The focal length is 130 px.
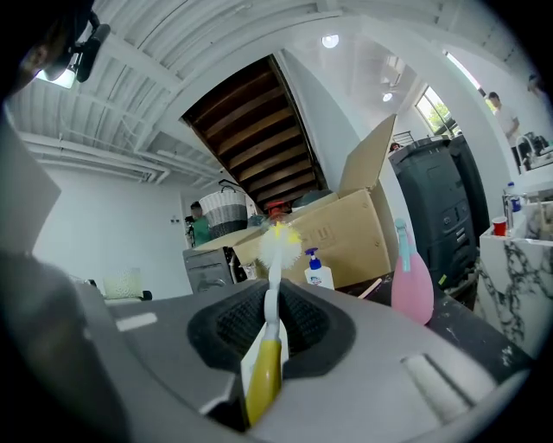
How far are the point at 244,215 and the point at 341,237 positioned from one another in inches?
38.35

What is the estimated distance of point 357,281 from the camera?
36.2 cm

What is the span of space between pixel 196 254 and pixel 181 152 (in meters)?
1.799

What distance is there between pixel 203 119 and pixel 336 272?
6.497ft

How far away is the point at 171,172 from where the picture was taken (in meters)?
2.108

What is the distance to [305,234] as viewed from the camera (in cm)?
38.5

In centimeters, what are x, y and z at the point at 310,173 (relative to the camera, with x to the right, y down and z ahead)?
(57.8, -73.1, 216.1)

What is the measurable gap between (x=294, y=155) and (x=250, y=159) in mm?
650

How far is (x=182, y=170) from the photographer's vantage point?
193.5 centimetres

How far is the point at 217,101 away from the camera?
1141 millimetres

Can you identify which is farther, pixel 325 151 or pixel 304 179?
pixel 304 179

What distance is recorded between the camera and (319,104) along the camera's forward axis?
841mm

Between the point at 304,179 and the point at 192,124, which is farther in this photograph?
the point at 304,179

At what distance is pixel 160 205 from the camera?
5.850 feet

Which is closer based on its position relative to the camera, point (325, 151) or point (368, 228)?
point (368, 228)

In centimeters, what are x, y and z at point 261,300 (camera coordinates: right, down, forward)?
(-1.2, 6.6, 9.0)

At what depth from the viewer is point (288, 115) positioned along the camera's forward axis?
137.5 cm

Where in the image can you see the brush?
(274,260)
